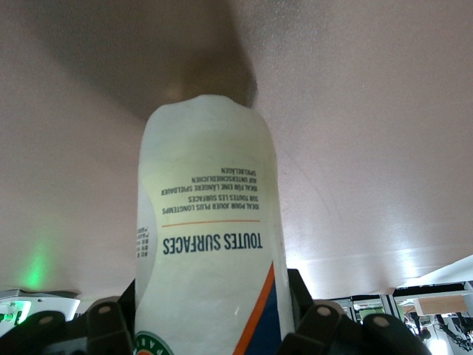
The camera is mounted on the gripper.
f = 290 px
Aligning the claw with the can @ 208,243 in the gripper's own frame takes 0.2 cm to the left and 4.2 cm up.
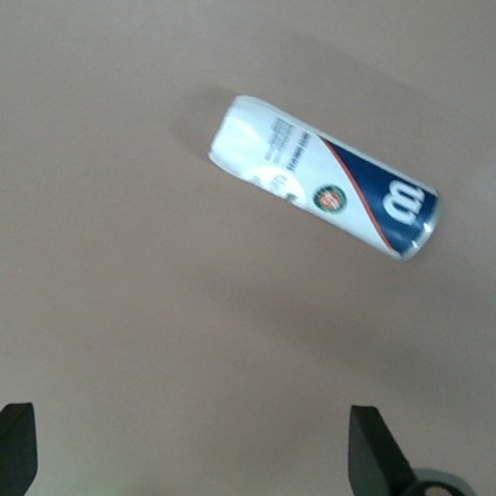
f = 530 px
Aligning the claw with the tennis-ball can @ 323,175 in the gripper's own frame takes 9.8 cm to the right and 8.8 cm up.
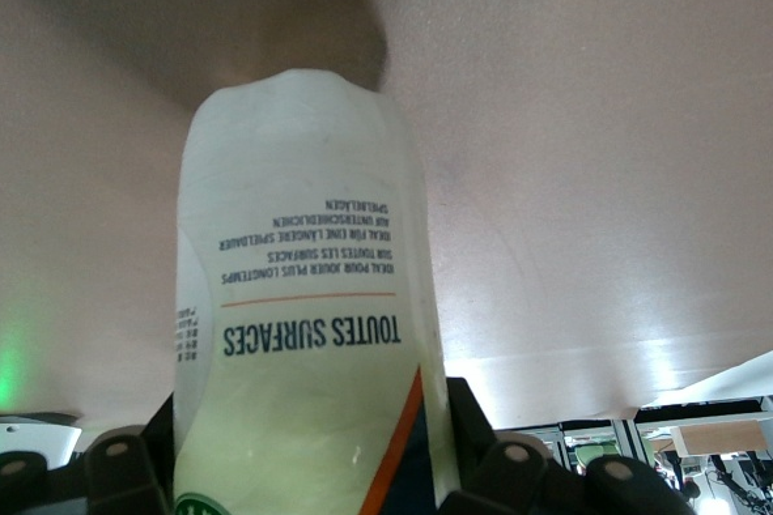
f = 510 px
Aligning the claw with the labelled tube @ 302,331 in the gripper's own frame takes 0.2 cm to the left and 4.2 cm up.
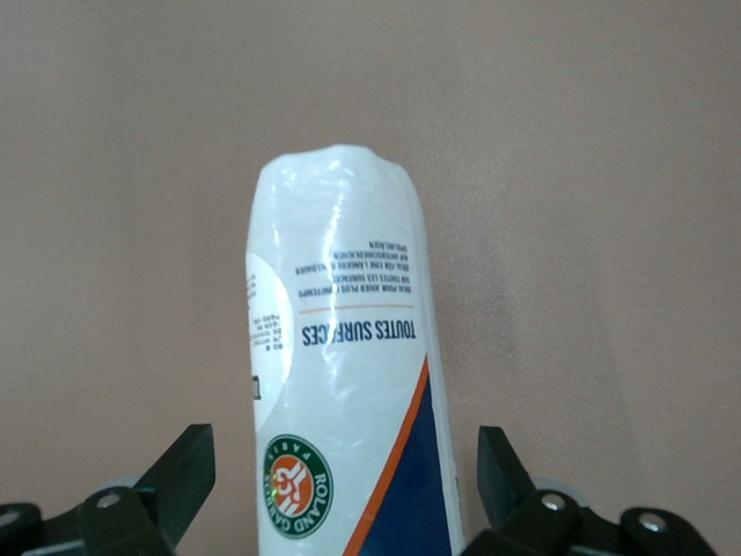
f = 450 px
Aligning the claw with the can @ 337,301 in the gripper's own frame takes 0.2 cm to the left and 5.7 cm up.
